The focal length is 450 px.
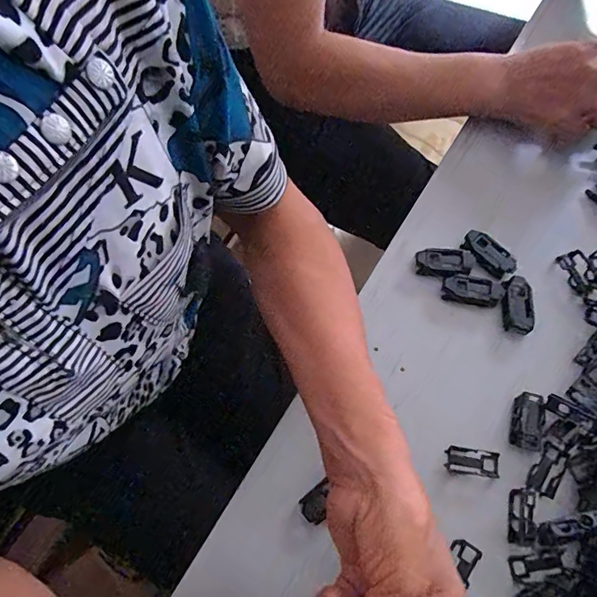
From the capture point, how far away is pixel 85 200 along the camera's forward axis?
209 millimetres

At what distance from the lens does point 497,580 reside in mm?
306

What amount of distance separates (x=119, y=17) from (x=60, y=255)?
106 mm

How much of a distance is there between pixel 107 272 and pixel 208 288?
0.765 feet

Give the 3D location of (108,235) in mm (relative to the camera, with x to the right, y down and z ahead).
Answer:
(-93, -30, 223)

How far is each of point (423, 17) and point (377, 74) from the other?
36.9 cm

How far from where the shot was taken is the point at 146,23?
0.206 meters

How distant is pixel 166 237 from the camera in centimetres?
25.3

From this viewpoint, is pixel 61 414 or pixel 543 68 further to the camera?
pixel 543 68

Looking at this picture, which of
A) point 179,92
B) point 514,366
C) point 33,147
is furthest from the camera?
point 514,366

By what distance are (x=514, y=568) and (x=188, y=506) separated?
0.298 meters

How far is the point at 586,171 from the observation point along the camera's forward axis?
0.437 m

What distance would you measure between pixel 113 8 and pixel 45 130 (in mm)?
62

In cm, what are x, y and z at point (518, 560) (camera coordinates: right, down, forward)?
(15.9, 18.9, 30.8)

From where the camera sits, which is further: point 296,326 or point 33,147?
point 296,326

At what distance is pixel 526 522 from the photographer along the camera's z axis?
0.312m

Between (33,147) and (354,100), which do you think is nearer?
(33,147)

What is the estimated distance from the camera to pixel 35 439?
0.782 feet

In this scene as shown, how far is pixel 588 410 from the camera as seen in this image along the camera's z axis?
0.339m

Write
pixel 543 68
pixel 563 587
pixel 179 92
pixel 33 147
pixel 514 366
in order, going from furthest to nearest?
pixel 543 68 → pixel 514 366 → pixel 563 587 → pixel 179 92 → pixel 33 147

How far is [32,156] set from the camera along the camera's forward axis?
0.176 meters

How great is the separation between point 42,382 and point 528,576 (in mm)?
340

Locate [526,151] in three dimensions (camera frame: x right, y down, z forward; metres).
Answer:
(0.227, -0.145, 0.446)
